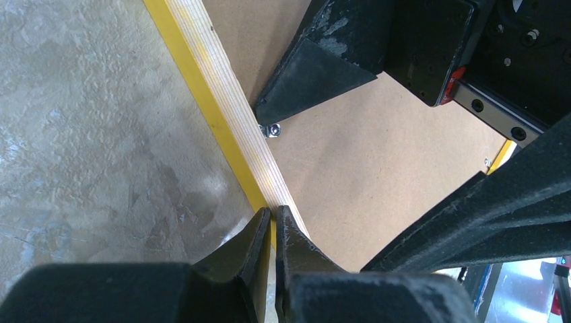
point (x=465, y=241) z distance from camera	3.3 in.
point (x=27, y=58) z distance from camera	3.9 in.
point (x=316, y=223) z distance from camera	7.4 in.
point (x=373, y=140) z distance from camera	8.7 in.
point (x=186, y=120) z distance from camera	5.3 in.
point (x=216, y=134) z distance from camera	5.5 in.
